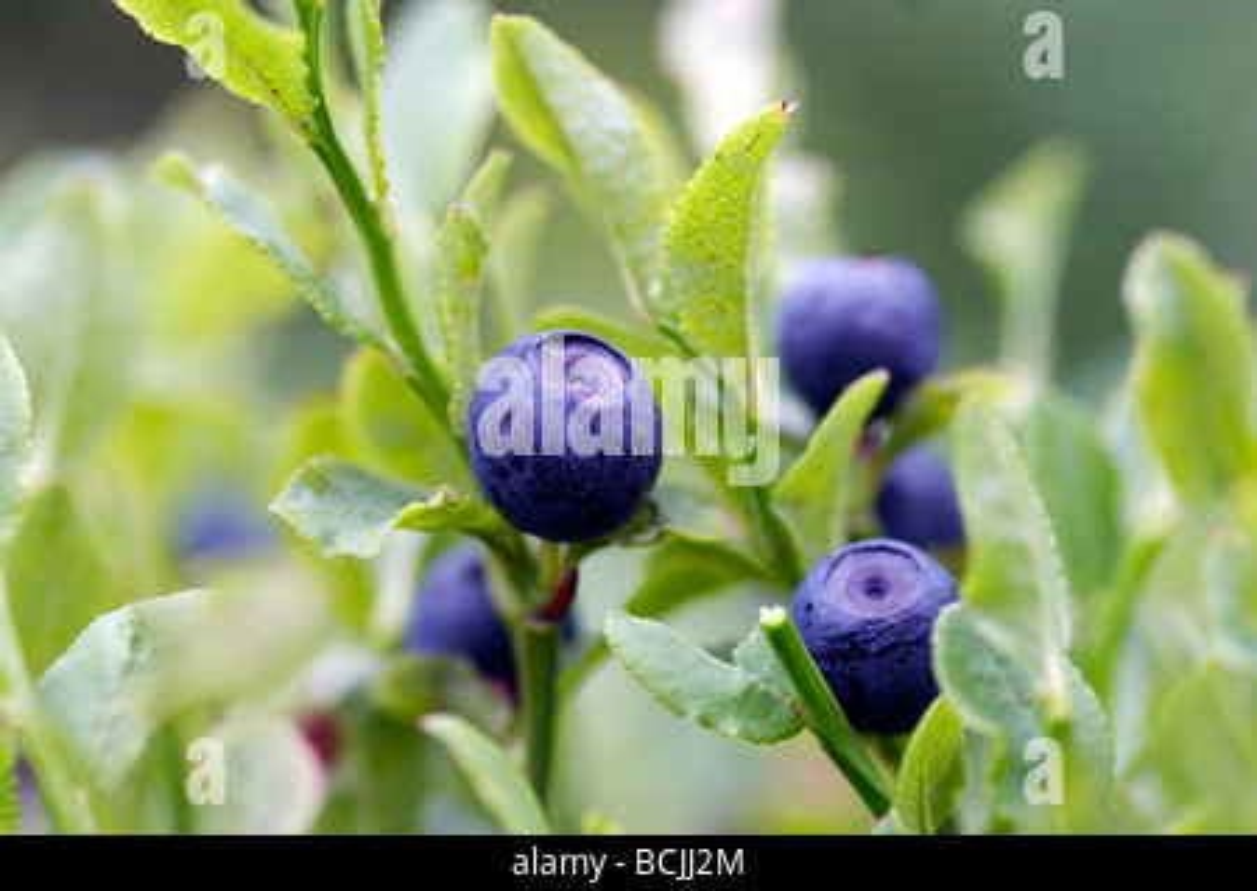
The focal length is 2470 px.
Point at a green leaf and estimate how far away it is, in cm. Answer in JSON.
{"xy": [1012, 554], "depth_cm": 9.9}
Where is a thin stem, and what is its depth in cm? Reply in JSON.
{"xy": [825, 713], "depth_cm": 10.0}
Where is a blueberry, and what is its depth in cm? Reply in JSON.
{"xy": [565, 437], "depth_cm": 10.2}
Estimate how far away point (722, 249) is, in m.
0.105
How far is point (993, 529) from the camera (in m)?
0.099
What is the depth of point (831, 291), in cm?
12.4
